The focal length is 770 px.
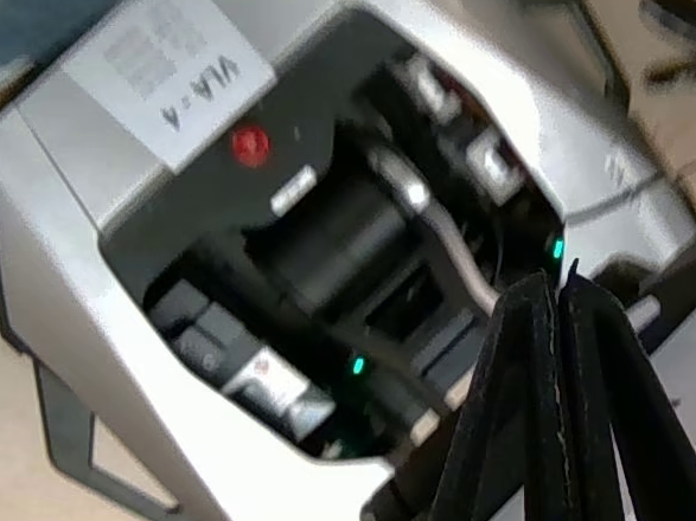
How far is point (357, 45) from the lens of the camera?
0.613 m

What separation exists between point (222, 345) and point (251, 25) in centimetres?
26.1

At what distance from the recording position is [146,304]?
2.172 ft

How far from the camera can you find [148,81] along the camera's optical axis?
1.921ft

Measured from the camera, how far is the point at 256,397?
70.6 centimetres

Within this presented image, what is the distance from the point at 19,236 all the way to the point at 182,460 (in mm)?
232

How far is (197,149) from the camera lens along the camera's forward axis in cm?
59.9

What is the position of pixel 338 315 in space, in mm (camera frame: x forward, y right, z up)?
(711, -5, -51)

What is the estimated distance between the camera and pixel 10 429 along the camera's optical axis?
3.095 feet

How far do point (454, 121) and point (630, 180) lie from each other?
17.8cm

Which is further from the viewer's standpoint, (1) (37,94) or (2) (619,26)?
(2) (619,26)

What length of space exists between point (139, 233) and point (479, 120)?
31.9cm

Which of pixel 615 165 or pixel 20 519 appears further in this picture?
pixel 20 519

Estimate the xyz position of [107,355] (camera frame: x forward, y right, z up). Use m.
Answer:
(0.667, -0.191, -0.080)

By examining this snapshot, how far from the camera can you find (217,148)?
2.020ft

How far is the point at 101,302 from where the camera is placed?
642 mm

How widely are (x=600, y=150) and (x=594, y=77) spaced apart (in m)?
0.075

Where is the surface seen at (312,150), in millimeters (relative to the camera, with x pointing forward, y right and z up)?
(625, -23, 84)

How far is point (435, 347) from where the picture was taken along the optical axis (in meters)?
0.722

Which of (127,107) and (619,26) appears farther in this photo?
(619,26)

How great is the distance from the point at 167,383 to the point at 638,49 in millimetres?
709
